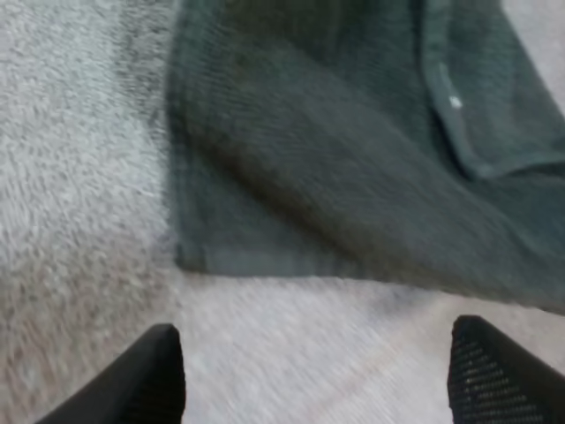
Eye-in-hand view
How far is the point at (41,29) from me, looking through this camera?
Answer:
16.8 cm.
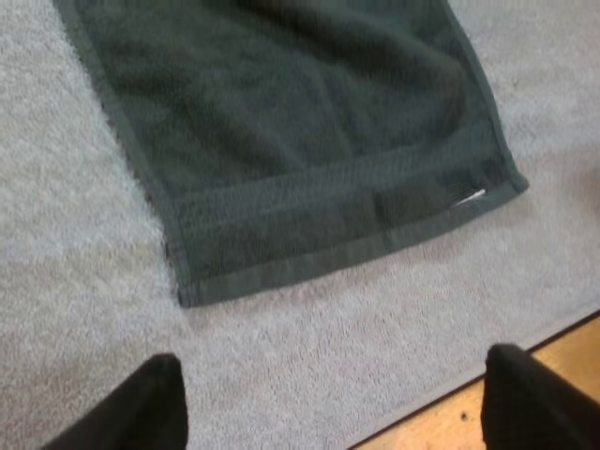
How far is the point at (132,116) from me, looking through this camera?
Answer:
32.6 cm.
